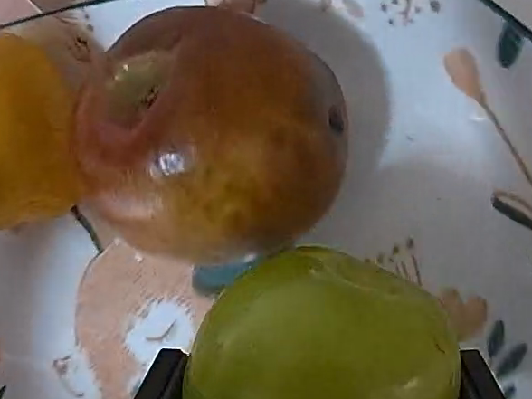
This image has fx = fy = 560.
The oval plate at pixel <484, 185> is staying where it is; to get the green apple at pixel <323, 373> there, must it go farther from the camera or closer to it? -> farther
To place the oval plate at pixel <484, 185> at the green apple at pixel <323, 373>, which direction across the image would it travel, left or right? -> left
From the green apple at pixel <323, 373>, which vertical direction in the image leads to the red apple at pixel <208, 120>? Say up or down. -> up
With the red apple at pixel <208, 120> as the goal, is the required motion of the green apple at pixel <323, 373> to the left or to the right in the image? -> left
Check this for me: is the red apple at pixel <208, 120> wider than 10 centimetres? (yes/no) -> No
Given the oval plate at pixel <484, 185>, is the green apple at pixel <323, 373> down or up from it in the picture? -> down
